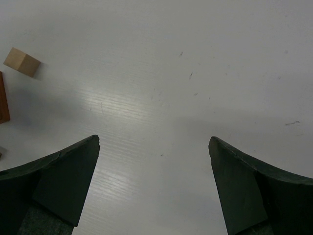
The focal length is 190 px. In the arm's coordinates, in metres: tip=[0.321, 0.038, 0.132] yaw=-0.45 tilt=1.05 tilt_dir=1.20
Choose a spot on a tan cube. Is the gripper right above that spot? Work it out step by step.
Tan cube: pixel (22, 61)
Where the gripper would land: (169, 144)
Offset right in the picture ~ -0.220 m
Offset up in the picture ~ 0.122 m
Picture right, in the arm's axes = (cos(yaw), sin(yaw)) = (cos(-0.45), sin(-0.45)) = (0.900, -0.435)
Picture up, in the arm's axes = (-sin(yaw), cos(yaw)) = (0.435, 0.900)
Move = offset right * picture right + offset up * picture up = -0.220 * (0.900, -0.435) + 0.122 * (0.435, 0.900) = (-0.145, 0.205) m
New position = tip + move = (0.321, 0.038) + (-0.145, 0.205) = (0.176, 0.243) m
Distance to move = sqrt((-0.145)**2 + 0.205**2) = 0.251 m
Lined up (within 0.02 m)? 0.251 >= 0.02, so no
